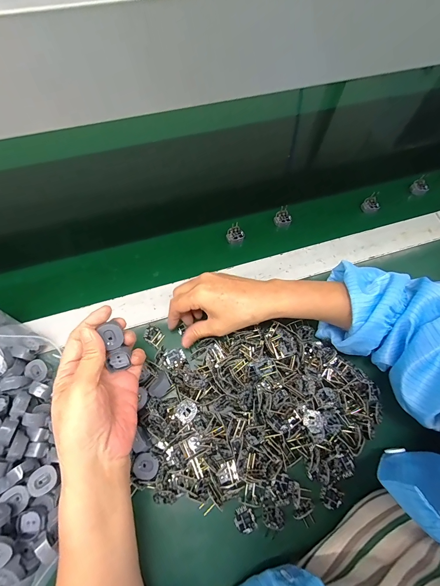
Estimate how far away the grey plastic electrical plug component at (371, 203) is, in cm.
48.0
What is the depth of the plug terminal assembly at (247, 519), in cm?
29.8
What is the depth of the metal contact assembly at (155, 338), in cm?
37.8
